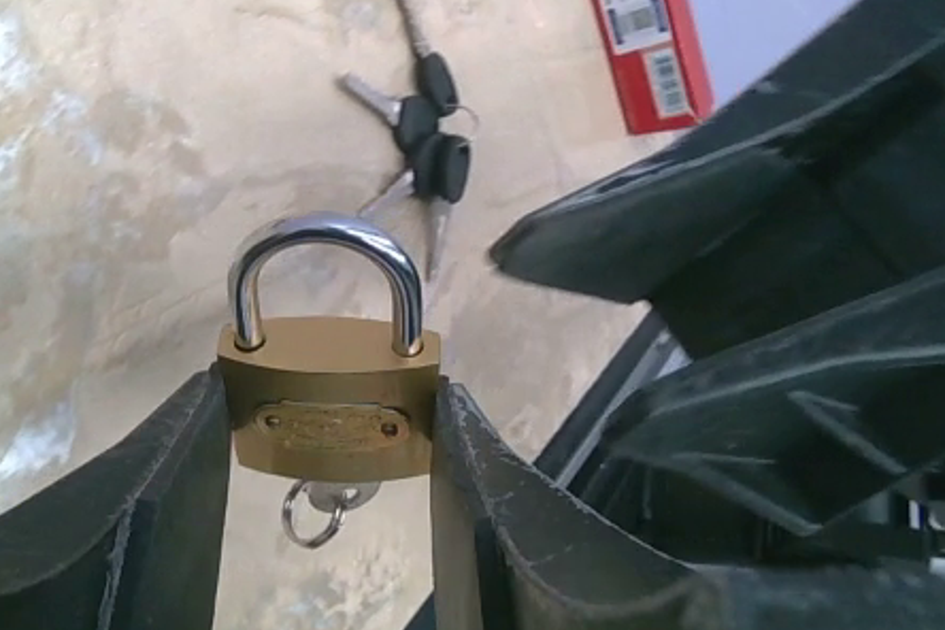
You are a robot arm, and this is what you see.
Swinging the camera right or left: which one points it more away from the padlock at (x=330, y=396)?
=> right
Say the padlock is blown leftward. Does it drift toward the middle or the edge of the image?
=> the edge
If objects were handed over in order from the top of the image to the bottom, which of the key at (x=435, y=81) or the padlock would be handed over last?
=> the padlock
Would a stick that only spans the distance from the camera to the padlock be long enough to touch the key at (x=435, y=81) from the camera?
=> no
